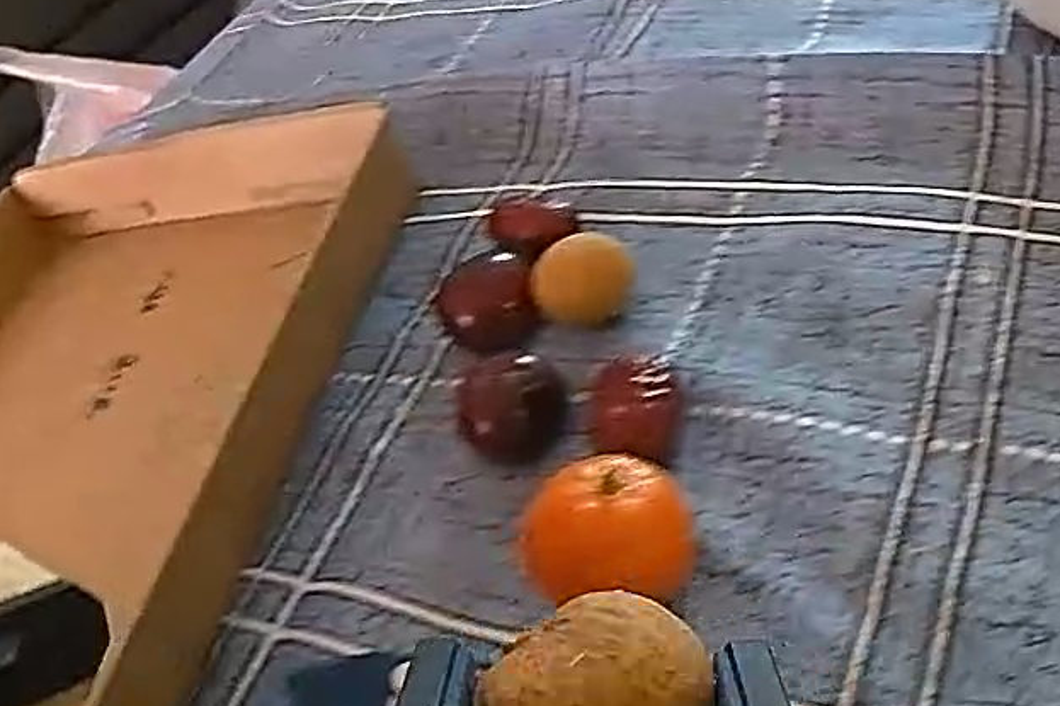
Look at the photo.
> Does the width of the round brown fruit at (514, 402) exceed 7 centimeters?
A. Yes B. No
B
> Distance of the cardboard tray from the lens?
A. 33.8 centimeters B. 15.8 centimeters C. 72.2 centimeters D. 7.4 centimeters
A
